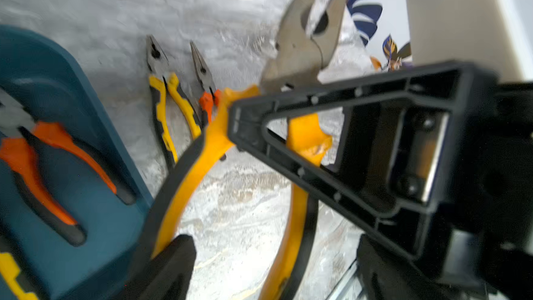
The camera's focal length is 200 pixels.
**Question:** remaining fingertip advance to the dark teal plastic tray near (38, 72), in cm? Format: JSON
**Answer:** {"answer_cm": 14}

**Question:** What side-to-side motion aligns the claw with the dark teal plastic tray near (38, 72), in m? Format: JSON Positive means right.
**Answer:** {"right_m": -0.24}

